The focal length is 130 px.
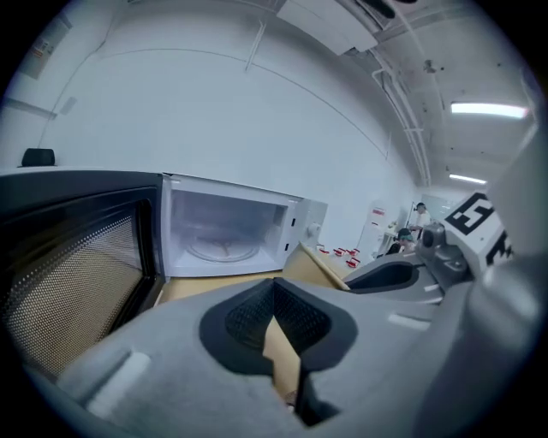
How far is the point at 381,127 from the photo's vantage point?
165.9 centimetres

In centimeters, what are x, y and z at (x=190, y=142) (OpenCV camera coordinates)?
(-62.0, -53.8, 79.2)

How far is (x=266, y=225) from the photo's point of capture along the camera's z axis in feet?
1.436

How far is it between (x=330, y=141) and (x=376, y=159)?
3.829 feet

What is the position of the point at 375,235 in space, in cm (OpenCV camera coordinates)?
(168.5, 35.5, 179.8)

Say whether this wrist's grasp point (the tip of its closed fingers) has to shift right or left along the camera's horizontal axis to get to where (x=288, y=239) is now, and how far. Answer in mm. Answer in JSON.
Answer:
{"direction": "right", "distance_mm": 37}

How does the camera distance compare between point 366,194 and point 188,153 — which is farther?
point 366,194

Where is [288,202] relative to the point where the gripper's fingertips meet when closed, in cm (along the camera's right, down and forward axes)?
(3.0, -8.5, 22.5)

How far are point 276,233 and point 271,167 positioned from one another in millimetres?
867

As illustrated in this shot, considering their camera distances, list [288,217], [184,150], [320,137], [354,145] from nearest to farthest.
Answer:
[288,217] → [184,150] → [320,137] → [354,145]

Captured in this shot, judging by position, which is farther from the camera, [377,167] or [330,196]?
[377,167]

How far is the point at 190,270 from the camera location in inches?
10.32

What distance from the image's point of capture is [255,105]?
35.21 inches

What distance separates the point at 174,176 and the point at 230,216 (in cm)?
33.0

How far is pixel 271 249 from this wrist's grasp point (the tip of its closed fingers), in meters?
0.293

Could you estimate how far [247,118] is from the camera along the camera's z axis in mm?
907

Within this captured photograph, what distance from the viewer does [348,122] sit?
1329mm

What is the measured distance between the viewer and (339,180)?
1.484m

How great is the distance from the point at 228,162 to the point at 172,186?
2.789ft

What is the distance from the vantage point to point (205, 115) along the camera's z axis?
30.53 inches

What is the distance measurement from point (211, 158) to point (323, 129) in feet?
3.885

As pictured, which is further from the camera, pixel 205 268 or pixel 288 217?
pixel 288 217

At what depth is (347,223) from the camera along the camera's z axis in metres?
1.771

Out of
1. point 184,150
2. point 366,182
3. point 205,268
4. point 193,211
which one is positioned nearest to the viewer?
point 205,268

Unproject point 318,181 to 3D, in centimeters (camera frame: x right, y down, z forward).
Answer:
(50.0, -36.0, 135.7)

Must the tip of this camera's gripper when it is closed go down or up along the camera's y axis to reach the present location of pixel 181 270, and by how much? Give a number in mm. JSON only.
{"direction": "down", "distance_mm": 80}

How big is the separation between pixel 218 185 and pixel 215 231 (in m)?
0.294
